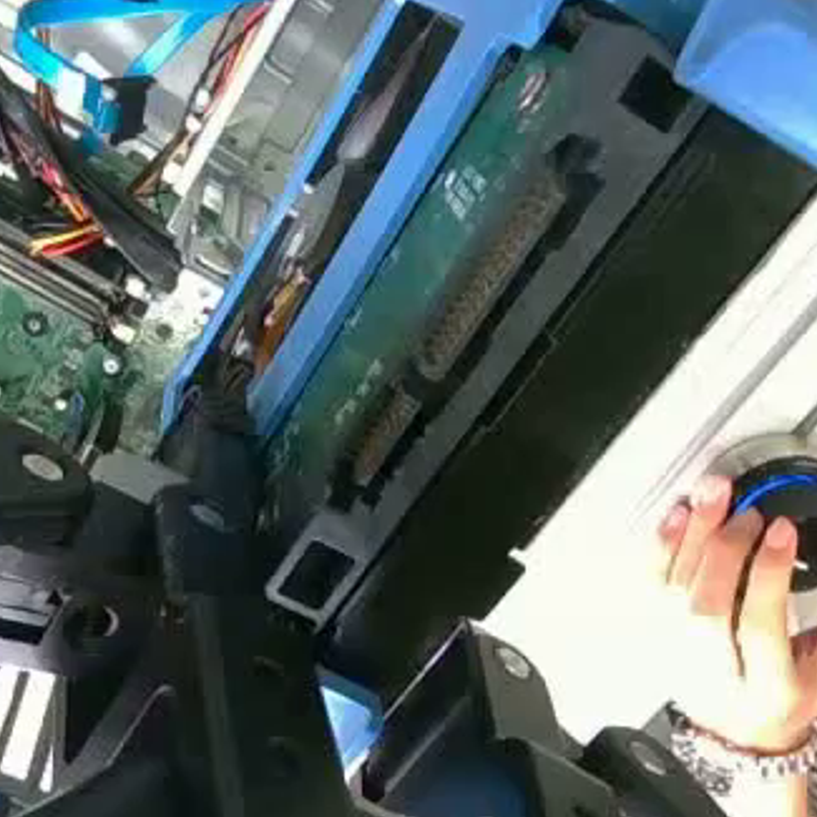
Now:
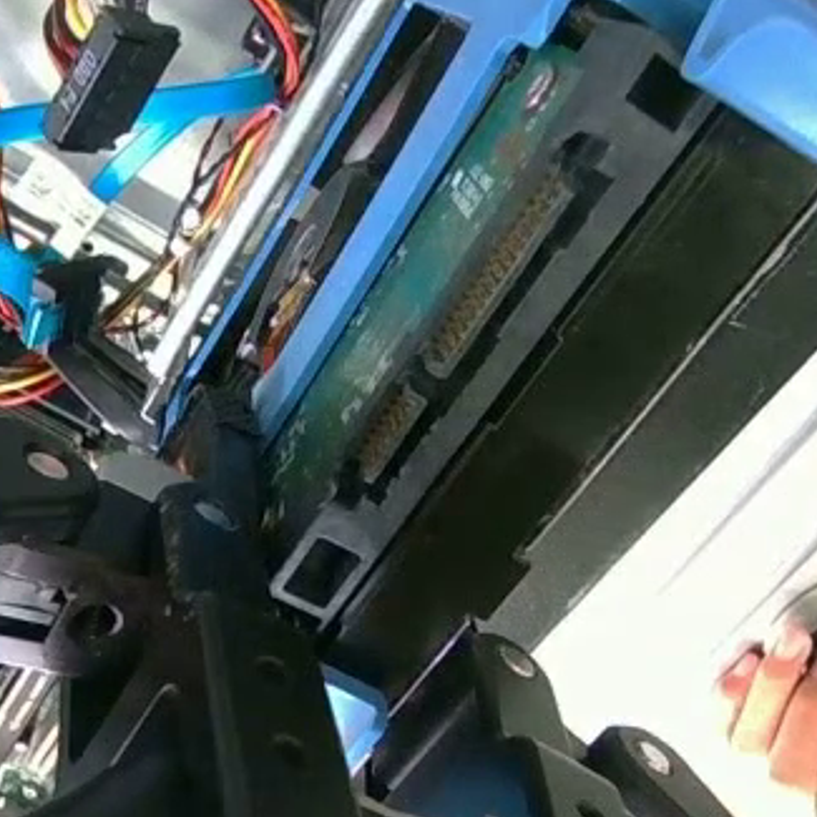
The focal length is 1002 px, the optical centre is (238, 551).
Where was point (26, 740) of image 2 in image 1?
hidden
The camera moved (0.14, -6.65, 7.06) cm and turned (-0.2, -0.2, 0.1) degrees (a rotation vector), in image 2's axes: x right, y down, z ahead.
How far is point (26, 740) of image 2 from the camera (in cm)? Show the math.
Same point in image 1: hidden, so can't triangulate
Depth ~ 44.4 cm
